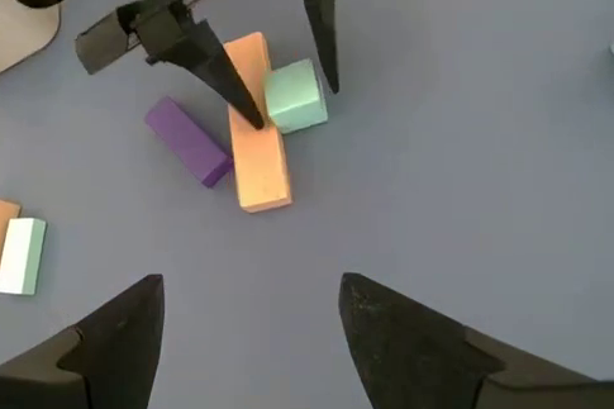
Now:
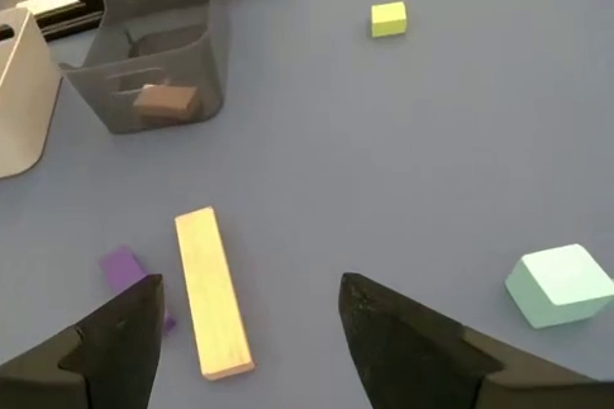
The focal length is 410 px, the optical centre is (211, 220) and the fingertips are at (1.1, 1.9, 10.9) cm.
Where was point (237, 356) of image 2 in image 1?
[273, 192]
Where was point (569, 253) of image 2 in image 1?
out of view
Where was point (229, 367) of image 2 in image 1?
[266, 202]
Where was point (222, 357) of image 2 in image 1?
[258, 192]
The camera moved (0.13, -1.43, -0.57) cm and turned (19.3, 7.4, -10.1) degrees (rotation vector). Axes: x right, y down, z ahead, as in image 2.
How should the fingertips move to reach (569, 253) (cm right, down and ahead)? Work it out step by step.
In image 1: out of view, so can't triangulate
Estimated depth ≈ 20.5 cm
Right of the camera ≈ 18.2 cm
Down from the camera ≈ 1.7 cm
Offset = (right, down, depth) - fingertips = (18.2, 1.7, 20.5) - (1.1, 1.9, 10.9) = (17.1, -0.2, 9.6) cm
Between the fingers? no
